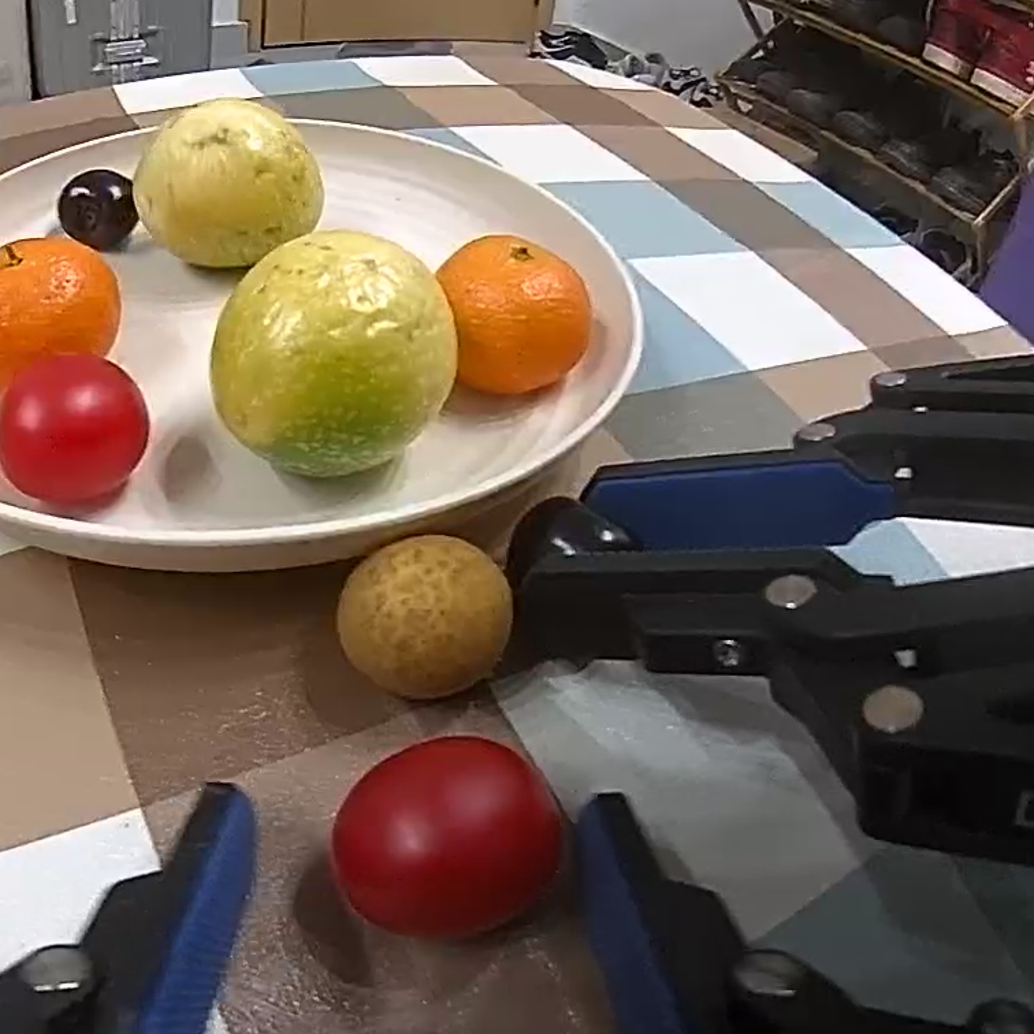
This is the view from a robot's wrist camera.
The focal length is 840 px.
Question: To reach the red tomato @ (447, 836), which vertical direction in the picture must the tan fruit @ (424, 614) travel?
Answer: down

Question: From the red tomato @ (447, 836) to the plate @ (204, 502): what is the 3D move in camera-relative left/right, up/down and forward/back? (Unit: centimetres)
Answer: left: 4.8; up: 5.0; forward: 6.5

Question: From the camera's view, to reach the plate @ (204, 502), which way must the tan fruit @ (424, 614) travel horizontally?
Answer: left

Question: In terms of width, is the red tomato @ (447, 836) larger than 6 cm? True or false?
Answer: False.

